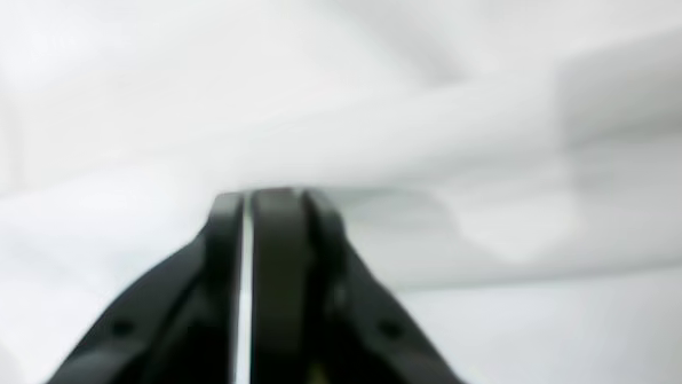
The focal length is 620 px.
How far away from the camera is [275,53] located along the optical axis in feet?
0.493

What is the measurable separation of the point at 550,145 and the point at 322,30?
0.187ft

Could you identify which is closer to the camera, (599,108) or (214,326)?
(214,326)

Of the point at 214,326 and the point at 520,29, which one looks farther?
the point at 520,29

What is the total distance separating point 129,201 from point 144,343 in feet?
0.257

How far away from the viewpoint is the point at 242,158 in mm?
150

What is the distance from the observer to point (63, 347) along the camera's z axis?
0.524 feet

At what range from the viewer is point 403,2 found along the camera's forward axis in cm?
14.8

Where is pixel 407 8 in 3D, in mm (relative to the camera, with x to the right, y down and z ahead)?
(14, -40, 147)

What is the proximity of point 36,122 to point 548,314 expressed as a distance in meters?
0.135

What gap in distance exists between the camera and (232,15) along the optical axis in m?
0.151

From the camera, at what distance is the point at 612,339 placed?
0.149 meters

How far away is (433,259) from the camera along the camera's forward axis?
149mm

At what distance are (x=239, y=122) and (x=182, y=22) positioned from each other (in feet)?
0.089

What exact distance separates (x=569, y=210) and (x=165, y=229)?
0.310ft

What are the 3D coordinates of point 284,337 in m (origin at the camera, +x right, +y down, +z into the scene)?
(-0.009, 0.022, 0.092)

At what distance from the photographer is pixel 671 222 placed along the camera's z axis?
0.471ft

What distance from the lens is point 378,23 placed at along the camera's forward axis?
0.487ft

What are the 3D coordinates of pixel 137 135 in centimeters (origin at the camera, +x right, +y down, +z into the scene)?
(-5.1, -1.4, 15.3)

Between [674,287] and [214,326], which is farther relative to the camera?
[674,287]

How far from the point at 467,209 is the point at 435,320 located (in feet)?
0.091
